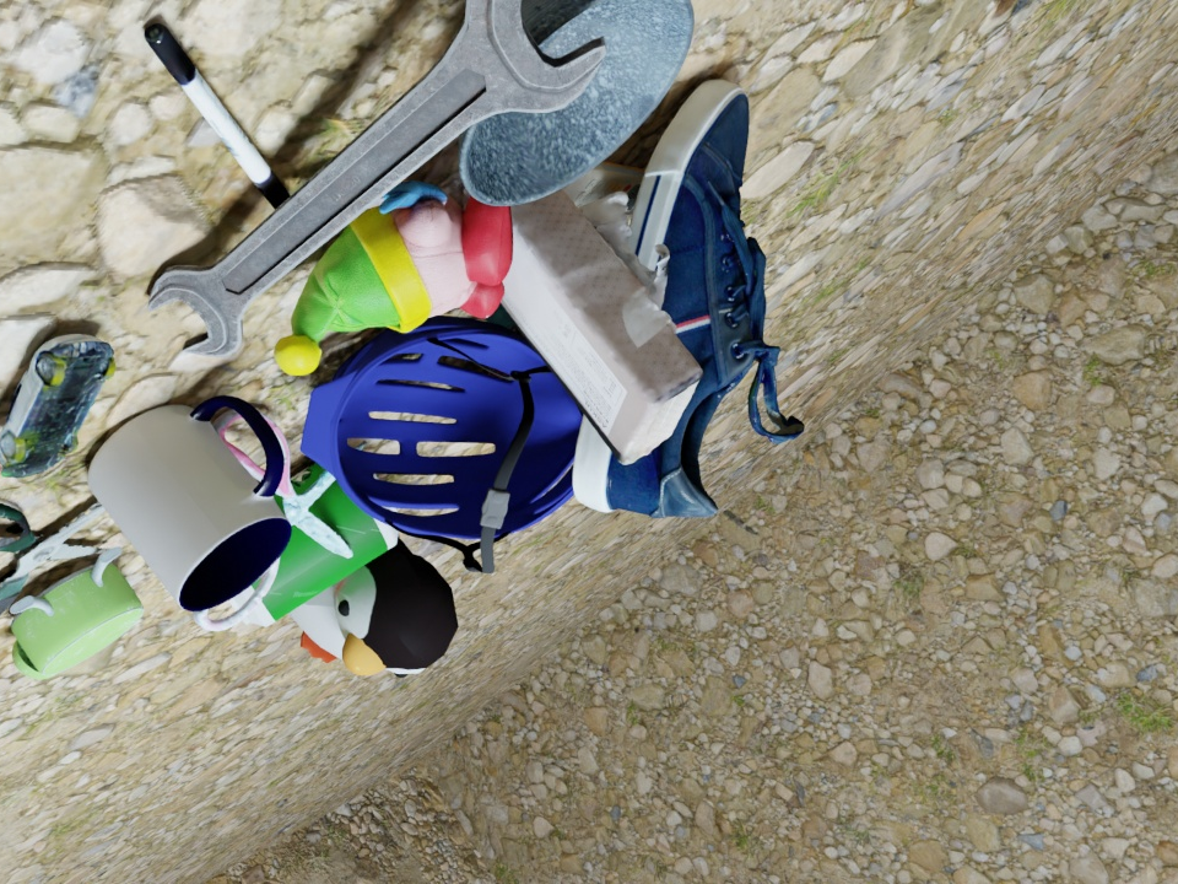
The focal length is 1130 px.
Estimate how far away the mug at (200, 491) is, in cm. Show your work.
Opposite edges: (126, 420), (252, 585)
Physical size: about 12.2 cm
Size in pixels = sqrt((252 - 126)^2 + (585 - 420)^2) = 208 px
Distance from the camera = focal length * physical size / size in pixels = 1130 * 12.2 / 208 = 66.3 cm
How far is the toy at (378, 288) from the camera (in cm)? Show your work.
Opposite edges: (276, 344), (509, 269)
Physical size: about 13.2 cm
Size in pixels = sqrt((509 - 276)^2 + (344 - 269)^2) = 245 px
Distance from the camera = focal length * physical size / size in pixels = 1130 * 13.2 / 245 = 60.9 cm
